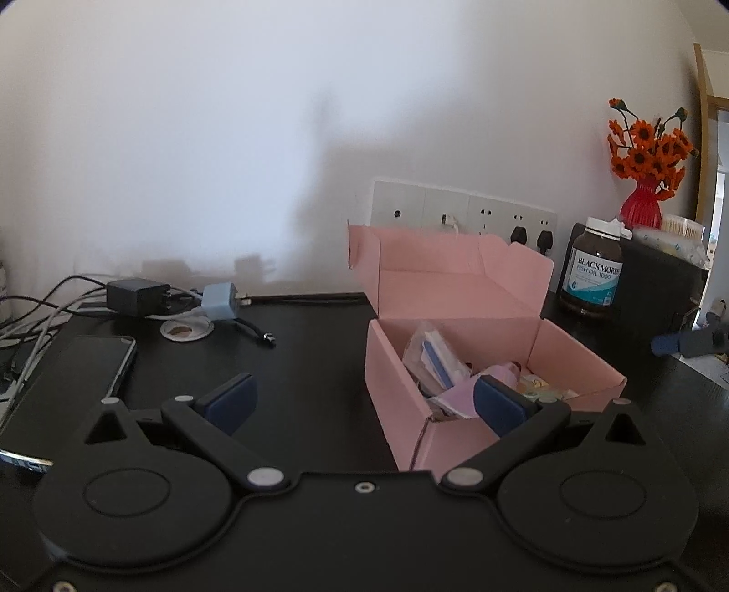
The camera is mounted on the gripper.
Input: Is pixel (558, 122) nearer than 0.23m to the camera or not?
Options: Yes | No
Output: No
Input: How far away from the viewer does pixel (585, 337) sit?
Options: 0.414m | 1.531m | 0.797m
Output: 0.414m
Input: Estimate depth: pixel (169, 437).
Options: 0.077m | 0.048m | 0.123m
Output: 0.077m
Input: For the log: distance between pixel (585, 337) and pixel (365, 163)?
Options: 0.750m | 0.400m
Output: 0.400m
Input: Tell which is farther away: pixel (432, 330) or pixel (95, 202).
Options: pixel (95, 202) | pixel (432, 330)
Output: pixel (95, 202)
Input: Estimate, in the real 3D scene, the distance from pixel (310, 358) to pixel (95, 202).
Options: 0.509m | 0.337m | 0.223m
Output: 0.337m
Input: which of pixel (365, 163) and pixel (310, 358) does the camera see from farther away
Options: pixel (365, 163) | pixel (310, 358)
Output: pixel (365, 163)
